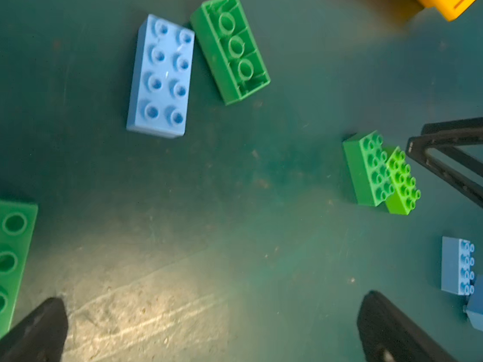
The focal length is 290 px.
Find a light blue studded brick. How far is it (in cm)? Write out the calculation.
Location: (159, 76)
Edge pixels: (133, 73), (190, 80)
Size in pixels = √((190 - 133)² + (80 - 73)²) = 57 px
Physical size ≈ 3.5 cm
Depth = focal length × physical size / size in pixels = 290 × 3.5 / 57 = 17.8 cm
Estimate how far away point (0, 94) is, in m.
0.149
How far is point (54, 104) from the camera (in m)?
0.161
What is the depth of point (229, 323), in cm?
20.9
